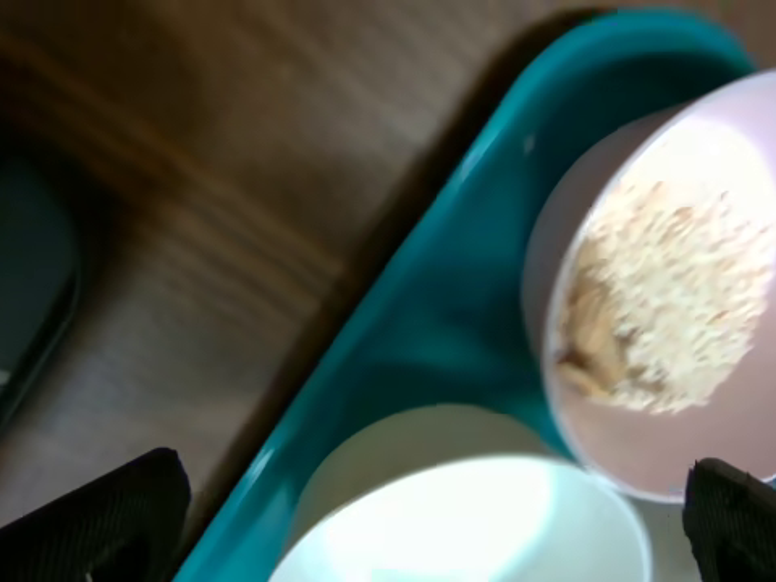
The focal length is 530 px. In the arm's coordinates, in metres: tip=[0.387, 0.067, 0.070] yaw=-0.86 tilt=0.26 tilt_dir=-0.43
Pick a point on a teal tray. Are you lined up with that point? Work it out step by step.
Teal tray: at (427, 348)
Going straight down, the gripper lands at: (380, 326)
Error right in the image: about 0.016 m
Error up in the image: about -0.012 m
Image right, in the arm's axes = (cos(yaw), sin(yaw)) = (cos(-0.86), sin(-0.86)) = (0.652, -0.758)
Image up, in the arm's axes = (-sin(yaw), cos(yaw)) = (0.758, 0.652)
Move = error right * image right + error up * image up = 0.016 * (0.652, -0.758) + (-0.012) * (0.758, 0.652) = (0.001, -0.020) m
Goal = tip + move = (0.387, 0.067) + (0.001, -0.020) = (0.388, 0.047) m
Distance to move = sqrt(0.001^2 + (-0.020)^2) = 0.02002 m
Lined up (within 0.02 m)? 0.02002 >= 0.02, so no
